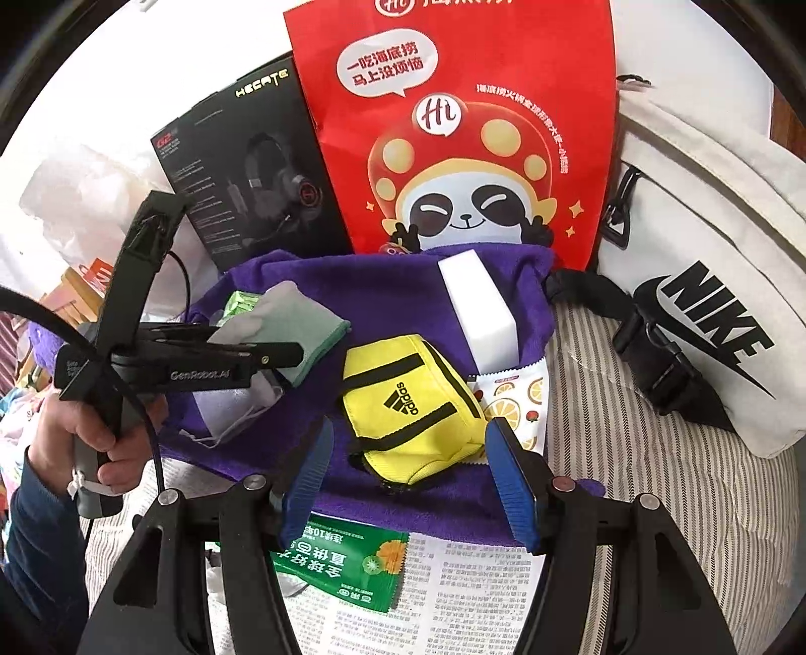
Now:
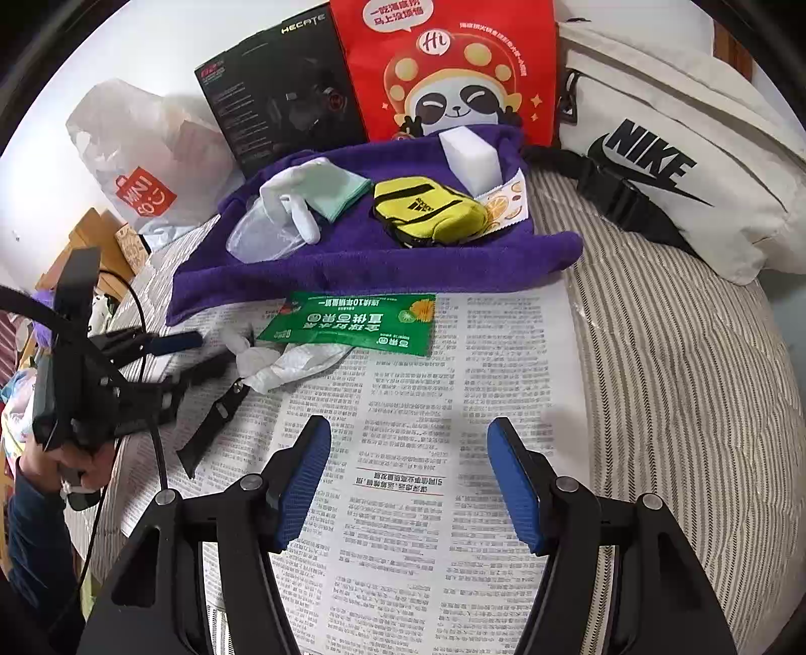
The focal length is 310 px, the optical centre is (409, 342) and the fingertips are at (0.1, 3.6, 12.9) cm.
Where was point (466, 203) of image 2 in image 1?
[461, 418]
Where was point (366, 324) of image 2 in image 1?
[328, 564]
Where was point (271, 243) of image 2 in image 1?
[229, 399]
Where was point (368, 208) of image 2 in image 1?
[338, 385]
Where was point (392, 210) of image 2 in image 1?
[363, 411]
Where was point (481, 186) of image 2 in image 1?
[490, 363]
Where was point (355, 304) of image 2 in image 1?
[316, 534]
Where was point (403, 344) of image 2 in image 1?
[366, 600]
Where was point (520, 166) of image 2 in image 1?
[545, 334]
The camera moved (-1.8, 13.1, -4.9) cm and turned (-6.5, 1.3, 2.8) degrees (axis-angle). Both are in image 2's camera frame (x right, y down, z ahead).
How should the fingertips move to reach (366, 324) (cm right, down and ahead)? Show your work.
Same point in image 1: (328, 564)
Lens distortion: too large to triangulate
Depth ≈ 21.0 cm
Right of the camera = (x − centre x) × depth ÷ focal length = (366 − 409) × 21.0 ÷ 310 = -2.9 cm
Down from the camera = (y − centre y) × depth ÷ focal length = (324 − 342) × 21.0 ÷ 310 = -1.2 cm
Offset = (right, down, depth) − fingertips = (-2.9, -1.2, 21.0) − (0.1, 3.6, 12.9) = (-3.0, -4.8, 8.1) cm
Between the fingers? no
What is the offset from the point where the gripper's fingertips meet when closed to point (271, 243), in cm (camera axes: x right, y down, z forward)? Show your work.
Same point in image 1: (229, 399)
Lens distortion: too large to triangulate
Depth ≈ 28.3 cm
Right of the camera ≈ -14.2 cm
Down from the camera ≈ -10.2 cm
Offset = (right, down, depth) − fingertips = (-14.2, -10.2, 28.3) − (0.1, 3.6, 12.9) = (-14.3, -13.8, 15.4) cm
Between the fingers? no
